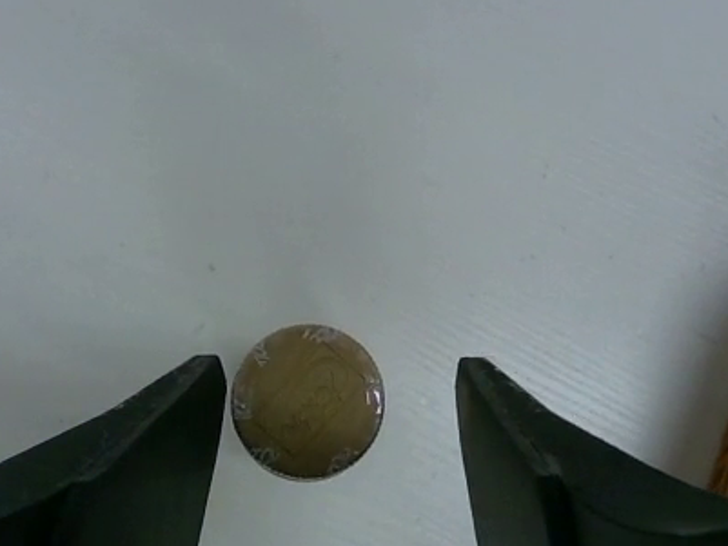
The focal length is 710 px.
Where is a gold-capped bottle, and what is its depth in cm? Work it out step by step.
Position in the image: (307, 403)
Endpoints: (307, 323), (307, 481)
Size in pixels = 481 - 323 = 158 px
Real size: about 2.8 cm
Distance = focal length * real size / size in pixels = 710 * 2.8 / 158 = 12.6 cm
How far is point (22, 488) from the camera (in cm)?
7.9
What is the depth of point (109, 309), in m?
0.27
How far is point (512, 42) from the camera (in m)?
0.31
